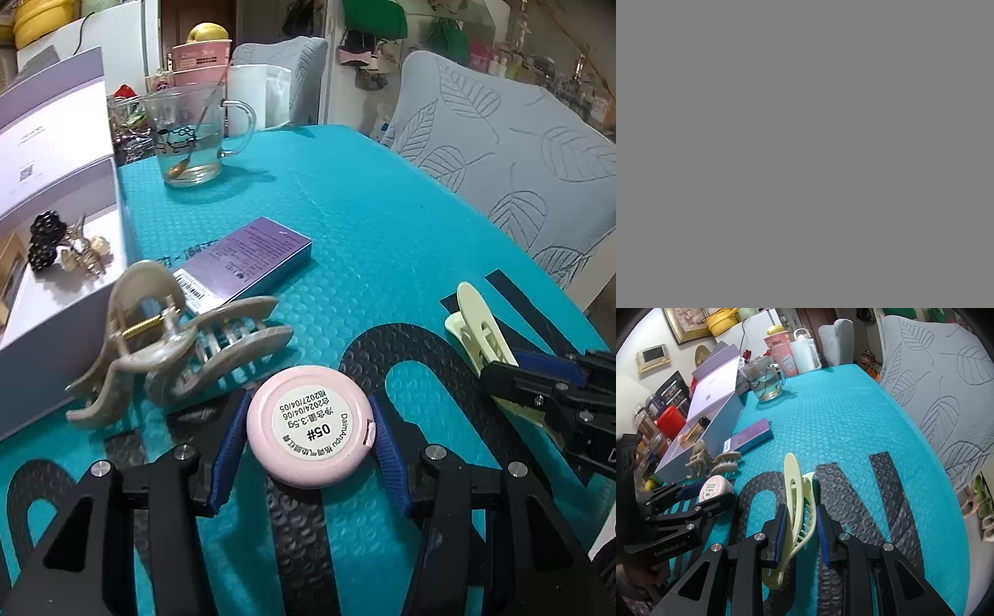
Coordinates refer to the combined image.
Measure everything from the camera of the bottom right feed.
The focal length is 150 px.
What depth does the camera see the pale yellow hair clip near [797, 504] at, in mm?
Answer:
110 mm
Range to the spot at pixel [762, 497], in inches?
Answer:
6.3 in
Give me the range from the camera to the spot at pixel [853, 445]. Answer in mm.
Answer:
165 mm
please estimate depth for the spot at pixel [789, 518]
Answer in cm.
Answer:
10.6 cm
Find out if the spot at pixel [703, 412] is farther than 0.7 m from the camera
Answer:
No
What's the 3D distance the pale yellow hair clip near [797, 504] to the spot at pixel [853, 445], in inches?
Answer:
4.0 in
